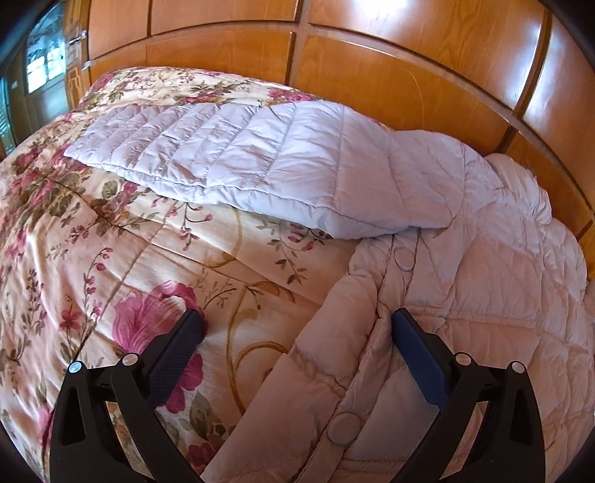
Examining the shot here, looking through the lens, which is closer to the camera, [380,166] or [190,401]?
[190,401]

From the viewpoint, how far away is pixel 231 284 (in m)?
0.124

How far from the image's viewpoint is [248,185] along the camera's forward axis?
14.5 cm

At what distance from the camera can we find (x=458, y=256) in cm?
12.8

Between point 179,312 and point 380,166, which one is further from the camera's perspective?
point 380,166

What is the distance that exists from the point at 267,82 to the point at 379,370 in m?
0.423

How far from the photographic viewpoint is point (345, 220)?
13.4 centimetres

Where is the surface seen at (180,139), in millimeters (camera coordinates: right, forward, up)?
(-110, 182, 104)

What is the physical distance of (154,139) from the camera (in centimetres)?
18.1

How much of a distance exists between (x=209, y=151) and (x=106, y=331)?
6.07 inches

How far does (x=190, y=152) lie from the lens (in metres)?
0.169

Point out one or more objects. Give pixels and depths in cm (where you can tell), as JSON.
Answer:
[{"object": "window", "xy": [45, 67]}, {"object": "glossy wooden wardrobe wall", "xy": [372, 74], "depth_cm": 28.0}, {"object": "pale pink quilted puffer jacket", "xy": [465, 282], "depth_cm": 11.6}, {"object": "floral bedspread", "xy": [93, 242]}]

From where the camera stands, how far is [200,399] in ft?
0.269

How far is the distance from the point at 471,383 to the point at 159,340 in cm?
11.3

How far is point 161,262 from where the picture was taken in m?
0.125

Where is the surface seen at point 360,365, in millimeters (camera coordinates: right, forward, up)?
(28, 87, -50)

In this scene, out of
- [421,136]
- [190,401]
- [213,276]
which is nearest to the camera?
[190,401]

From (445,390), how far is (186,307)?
0.401ft
